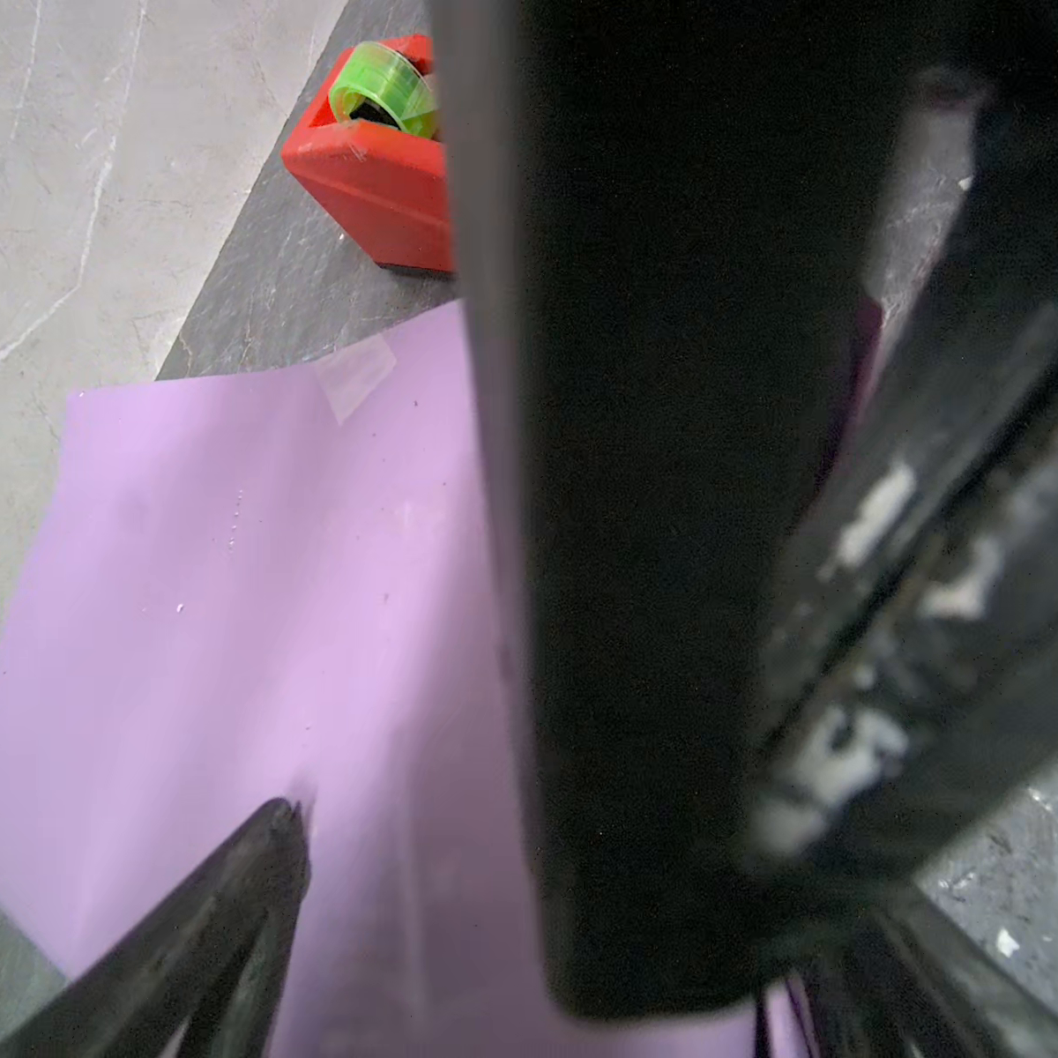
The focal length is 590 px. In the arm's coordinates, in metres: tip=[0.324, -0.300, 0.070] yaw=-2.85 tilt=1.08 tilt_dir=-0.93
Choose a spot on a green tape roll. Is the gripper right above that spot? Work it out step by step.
Green tape roll: at (378, 78)
Where the gripper would land: (540, 844)
Error right in the image ≈ -0.055 m
Error up in the image ≈ 0.233 m
Image right, in the arm's axes = (cos(yaw), sin(yaw)) = (cos(-2.85), sin(-2.85)) = (-0.958, -0.287)
Image up, in the arm's axes = (-sin(yaw), cos(yaw)) = (0.287, -0.958)
Move = error right * image right + error up * image up = -0.055 * (-0.958, -0.287) + 0.233 * (0.287, -0.958) = (0.120, -0.207) m
New position = tip + move = (0.324, -0.300) + (0.120, -0.207) = (0.444, -0.507) m
Length of the move = sqrt(0.120^2 + (-0.207)^2) = 0.239 m
Lined up (within 0.02 m)? 0.239 >= 0.02, so no
